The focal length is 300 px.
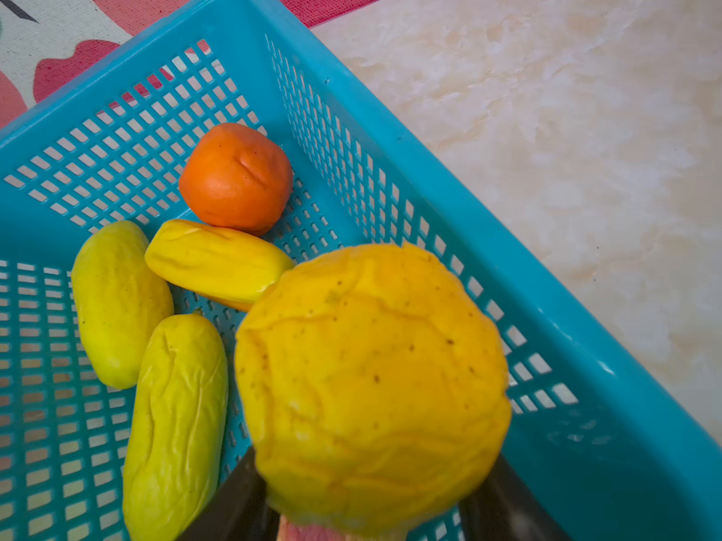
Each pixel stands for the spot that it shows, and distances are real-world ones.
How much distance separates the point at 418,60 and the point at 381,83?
0.041 metres

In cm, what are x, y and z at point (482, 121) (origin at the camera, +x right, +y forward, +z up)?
(10.1, 24.6, 11.5)

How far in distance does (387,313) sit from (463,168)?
0.660 feet

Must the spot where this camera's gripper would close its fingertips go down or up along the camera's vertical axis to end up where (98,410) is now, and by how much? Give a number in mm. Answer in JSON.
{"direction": "down", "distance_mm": 32}

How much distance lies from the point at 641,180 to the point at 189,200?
299 mm

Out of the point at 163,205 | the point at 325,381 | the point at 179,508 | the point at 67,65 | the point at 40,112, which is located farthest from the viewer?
the point at 67,65

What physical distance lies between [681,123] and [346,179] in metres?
0.241

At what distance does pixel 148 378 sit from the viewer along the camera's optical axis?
0.552 feet

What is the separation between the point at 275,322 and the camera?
0.073 m

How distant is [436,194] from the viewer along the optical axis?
0.104 m

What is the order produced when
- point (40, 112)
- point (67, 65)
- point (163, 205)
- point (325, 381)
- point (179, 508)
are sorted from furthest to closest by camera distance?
point (67, 65), point (163, 205), point (40, 112), point (179, 508), point (325, 381)

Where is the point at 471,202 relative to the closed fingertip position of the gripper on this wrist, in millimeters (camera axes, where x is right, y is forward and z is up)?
(35, 4, 70)

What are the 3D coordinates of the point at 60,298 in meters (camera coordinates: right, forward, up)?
(-0.205, 0.211, -0.018)

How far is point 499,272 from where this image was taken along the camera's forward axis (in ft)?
0.302

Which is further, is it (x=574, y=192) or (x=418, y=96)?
(x=418, y=96)

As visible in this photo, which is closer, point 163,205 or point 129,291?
point 129,291

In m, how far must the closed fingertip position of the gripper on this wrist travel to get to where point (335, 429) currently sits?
0.041

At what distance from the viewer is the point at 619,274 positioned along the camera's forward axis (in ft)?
0.609

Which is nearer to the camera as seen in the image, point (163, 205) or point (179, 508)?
point (179, 508)

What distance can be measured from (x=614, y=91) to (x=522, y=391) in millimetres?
243

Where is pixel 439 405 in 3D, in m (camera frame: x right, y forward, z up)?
(0.017, 0.065, -0.027)

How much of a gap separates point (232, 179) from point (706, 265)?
0.285 meters

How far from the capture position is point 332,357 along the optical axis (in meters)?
0.065

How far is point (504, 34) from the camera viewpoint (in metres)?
0.273

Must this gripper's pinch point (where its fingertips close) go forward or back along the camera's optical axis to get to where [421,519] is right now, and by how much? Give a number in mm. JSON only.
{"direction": "back", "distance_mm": 29}

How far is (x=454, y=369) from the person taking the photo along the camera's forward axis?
0.068 meters

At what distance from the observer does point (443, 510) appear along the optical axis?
7.0 cm
